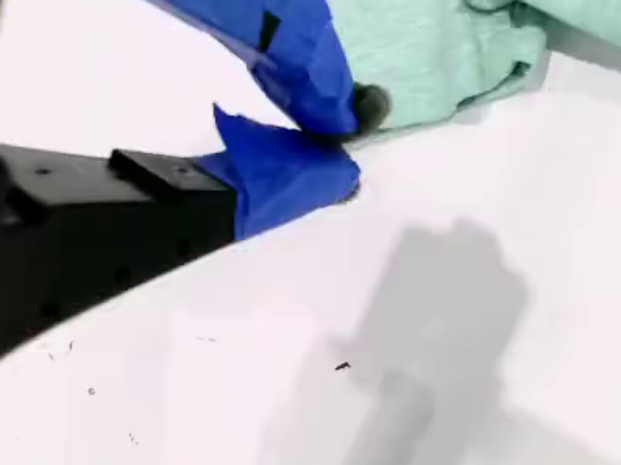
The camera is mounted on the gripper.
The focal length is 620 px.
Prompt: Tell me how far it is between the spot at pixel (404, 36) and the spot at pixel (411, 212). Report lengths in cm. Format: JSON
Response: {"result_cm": 5}

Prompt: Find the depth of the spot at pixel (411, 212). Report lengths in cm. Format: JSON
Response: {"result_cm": 16}

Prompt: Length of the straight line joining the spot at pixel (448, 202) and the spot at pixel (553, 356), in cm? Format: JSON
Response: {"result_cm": 5}

